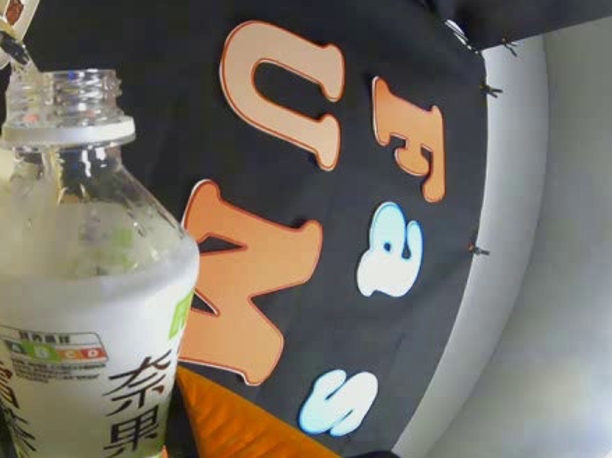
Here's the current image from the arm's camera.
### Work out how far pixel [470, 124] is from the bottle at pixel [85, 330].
Around 145.7 cm.

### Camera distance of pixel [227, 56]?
The depth is 77.3 cm.

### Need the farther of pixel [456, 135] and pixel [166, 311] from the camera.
Pixel [456, 135], I'd say.

